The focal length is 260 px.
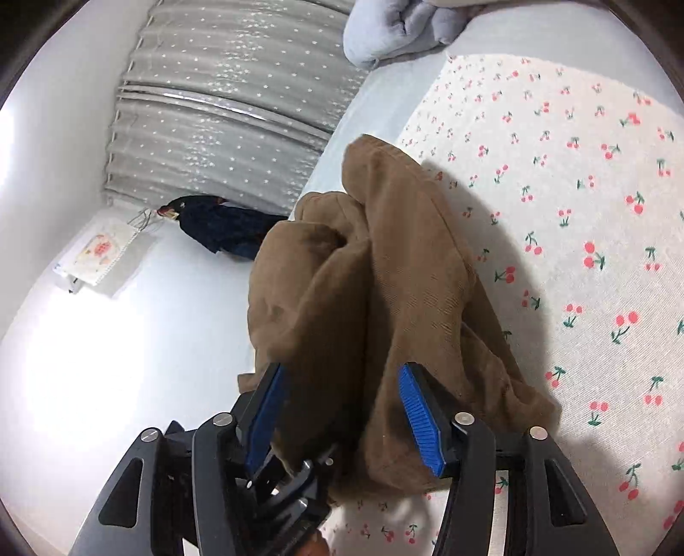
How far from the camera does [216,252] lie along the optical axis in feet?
7.540

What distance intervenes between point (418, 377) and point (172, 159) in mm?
2652

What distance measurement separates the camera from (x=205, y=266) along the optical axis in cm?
212.3

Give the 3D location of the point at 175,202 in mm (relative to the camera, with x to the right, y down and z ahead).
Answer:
(-1616, -947, 2051)

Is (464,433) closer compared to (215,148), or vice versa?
(464,433)

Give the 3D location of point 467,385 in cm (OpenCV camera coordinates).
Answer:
(5.1, 3.5, 9.6)

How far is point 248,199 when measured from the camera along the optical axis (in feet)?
7.117

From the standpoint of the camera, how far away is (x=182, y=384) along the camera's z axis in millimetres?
1431

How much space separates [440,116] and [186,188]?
2.519 m

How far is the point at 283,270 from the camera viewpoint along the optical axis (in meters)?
0.218

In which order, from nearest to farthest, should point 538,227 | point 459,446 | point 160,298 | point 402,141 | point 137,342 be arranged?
point 459,446 → point 538,227 → point 402,141 → point 137,342 → point 160,298

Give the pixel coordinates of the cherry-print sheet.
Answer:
[577, 205]

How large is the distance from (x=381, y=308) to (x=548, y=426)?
0.337 feet

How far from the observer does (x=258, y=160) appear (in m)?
1.917

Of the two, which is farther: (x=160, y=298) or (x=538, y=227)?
(x=160, y=298)

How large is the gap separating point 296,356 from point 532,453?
0.113 m

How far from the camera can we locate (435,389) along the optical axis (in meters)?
0.084

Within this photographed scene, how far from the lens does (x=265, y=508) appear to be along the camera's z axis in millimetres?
105
